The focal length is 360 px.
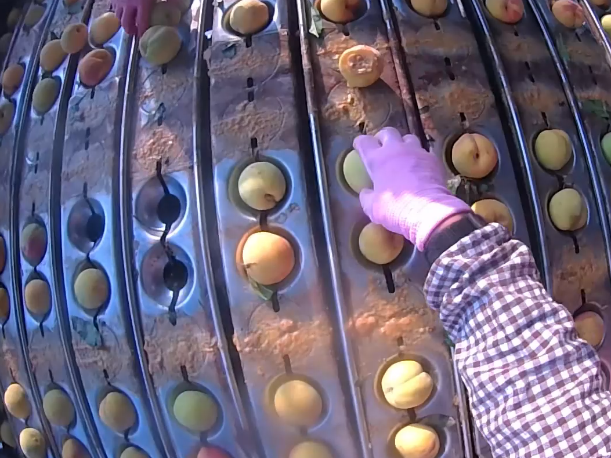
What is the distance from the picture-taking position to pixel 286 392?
1.307ft

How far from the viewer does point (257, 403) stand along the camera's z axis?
1.377ft

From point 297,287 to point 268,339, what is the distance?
0.07m

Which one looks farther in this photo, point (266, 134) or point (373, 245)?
point (266, 134)

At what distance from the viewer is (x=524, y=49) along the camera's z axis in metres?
0.44

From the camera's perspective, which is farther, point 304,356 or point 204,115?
point 204,115

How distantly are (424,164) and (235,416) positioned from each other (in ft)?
1.27

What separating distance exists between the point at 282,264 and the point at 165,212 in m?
0.39

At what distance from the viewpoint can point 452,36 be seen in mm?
448

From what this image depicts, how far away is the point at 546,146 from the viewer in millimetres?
407

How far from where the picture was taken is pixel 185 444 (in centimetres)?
41.4

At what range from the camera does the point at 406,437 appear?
376 millimetres

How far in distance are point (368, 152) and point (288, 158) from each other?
11.4cm

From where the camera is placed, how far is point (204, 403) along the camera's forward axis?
0.41m

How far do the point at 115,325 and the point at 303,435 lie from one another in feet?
0.97

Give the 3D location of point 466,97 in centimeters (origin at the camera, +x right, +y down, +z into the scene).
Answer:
(21.7, -18.7, 43.8)

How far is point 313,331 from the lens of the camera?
1.386 feet

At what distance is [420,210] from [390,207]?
0.03 meters

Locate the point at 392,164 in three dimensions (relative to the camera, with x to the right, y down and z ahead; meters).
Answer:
(0.086, -0.065, 0.345)

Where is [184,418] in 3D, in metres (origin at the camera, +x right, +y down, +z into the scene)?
(-0.172, 0.244, 0.408)
